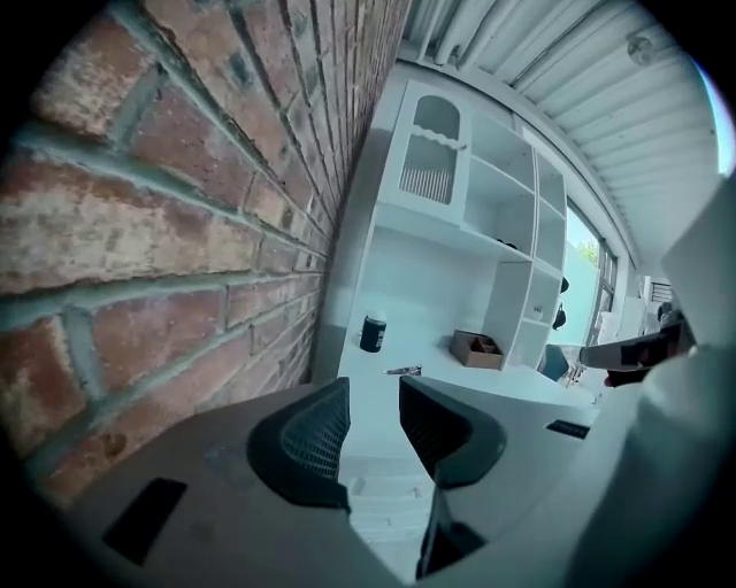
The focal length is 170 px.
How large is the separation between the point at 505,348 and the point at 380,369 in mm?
583

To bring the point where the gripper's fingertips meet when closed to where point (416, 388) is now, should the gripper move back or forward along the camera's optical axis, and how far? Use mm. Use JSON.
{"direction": "back", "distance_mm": 30}

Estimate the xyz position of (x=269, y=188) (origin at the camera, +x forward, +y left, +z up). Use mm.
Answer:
(159, 113, 116)

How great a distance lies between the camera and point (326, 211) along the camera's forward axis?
0.43m

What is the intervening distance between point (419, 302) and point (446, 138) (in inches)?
29.07

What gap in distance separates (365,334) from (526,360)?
0.88m

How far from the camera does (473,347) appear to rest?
0.72 meters

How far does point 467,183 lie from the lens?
0.50 metres

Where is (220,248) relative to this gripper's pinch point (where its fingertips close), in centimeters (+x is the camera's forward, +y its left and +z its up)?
(0.4, 13.3, 9.0)

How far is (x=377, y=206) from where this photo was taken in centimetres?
50.9

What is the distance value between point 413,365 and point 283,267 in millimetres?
518

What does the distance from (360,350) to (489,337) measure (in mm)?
640

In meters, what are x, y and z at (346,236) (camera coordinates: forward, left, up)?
(0.778, 0.115, 0.266)

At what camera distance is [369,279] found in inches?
33.56

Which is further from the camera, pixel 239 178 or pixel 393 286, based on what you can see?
pixel 393 286

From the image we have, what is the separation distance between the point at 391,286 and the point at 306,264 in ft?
1.78

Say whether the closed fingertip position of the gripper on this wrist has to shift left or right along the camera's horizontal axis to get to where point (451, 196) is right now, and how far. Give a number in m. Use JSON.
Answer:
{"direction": "right", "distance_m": 0.257}

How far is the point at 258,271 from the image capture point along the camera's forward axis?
0.19 meters

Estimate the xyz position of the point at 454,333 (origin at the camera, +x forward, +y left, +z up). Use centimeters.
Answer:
(77.0, -39.6, -19.3)

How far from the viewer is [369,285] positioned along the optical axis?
2.808ft

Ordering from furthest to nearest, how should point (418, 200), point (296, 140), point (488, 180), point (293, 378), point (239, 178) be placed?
point (488, 180) > point (418, 200) > point (293, 378) > point (296, 140) > point (239, 178)

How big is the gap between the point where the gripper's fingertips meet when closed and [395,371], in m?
0.44

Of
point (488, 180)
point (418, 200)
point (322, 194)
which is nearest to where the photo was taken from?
point (322, 194)

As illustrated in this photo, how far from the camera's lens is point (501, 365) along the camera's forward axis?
2.064ft

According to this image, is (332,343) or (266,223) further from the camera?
(332,343)

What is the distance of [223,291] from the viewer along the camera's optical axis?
130 mm

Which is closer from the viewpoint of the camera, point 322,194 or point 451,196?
point 322,194
